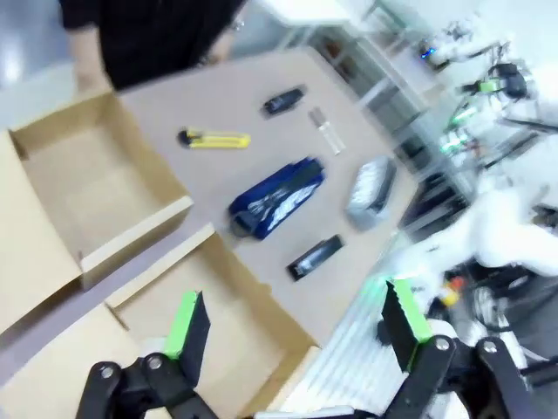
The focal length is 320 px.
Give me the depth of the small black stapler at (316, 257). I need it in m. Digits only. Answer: 0.572
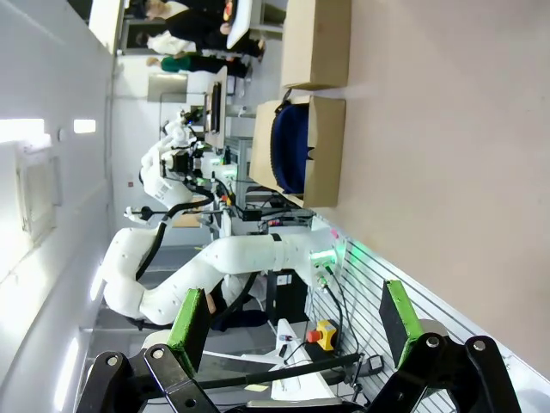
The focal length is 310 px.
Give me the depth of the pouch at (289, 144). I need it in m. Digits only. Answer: 0.720
